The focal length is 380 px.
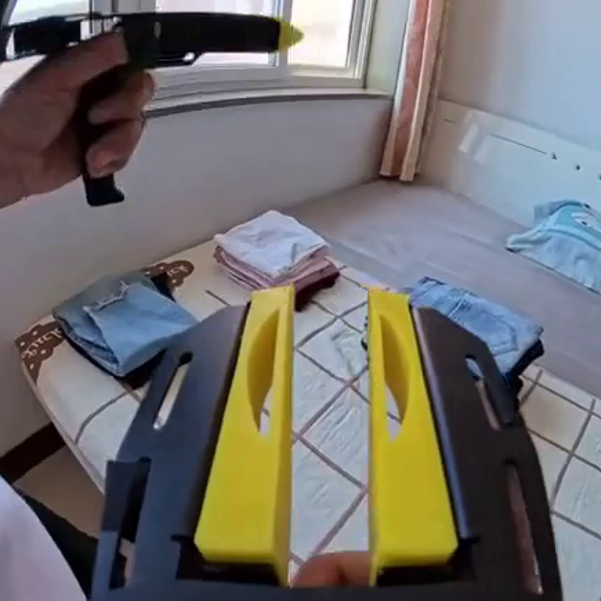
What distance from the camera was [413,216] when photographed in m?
1.774

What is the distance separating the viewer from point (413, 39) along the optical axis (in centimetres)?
169.3

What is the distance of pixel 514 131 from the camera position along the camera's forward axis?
1848 millimetres

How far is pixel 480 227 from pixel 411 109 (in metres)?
0.731

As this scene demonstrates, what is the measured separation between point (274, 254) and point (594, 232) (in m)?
1.538

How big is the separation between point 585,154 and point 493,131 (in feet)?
1.728

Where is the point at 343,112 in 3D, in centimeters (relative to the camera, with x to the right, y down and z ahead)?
(18.7, -88.6, 170.7)

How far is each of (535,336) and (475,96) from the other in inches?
68.75

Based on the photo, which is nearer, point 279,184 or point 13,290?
point 13,290

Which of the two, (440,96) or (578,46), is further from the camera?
(440,96)

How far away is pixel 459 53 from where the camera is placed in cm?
187.7

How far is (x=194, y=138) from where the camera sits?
1192 mm

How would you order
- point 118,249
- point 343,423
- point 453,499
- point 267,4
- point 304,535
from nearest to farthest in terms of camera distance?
point 453,499, point 304,535, point 343,423, point 118,249, point 267,4

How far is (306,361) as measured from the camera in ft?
3.083

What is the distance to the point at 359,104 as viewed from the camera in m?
1.770

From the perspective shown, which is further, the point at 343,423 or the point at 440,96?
the point at 440,96

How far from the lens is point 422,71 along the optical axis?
1761mm

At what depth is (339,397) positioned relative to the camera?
0.855m

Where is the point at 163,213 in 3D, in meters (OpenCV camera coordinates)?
(-0.448, -0.288, 1.218)

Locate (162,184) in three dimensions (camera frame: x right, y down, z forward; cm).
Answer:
(-44.1, -37.2, 117.3)

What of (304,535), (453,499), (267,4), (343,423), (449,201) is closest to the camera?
(453,499)

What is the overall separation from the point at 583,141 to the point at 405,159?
3.283 feet

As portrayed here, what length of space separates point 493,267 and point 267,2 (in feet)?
4.832
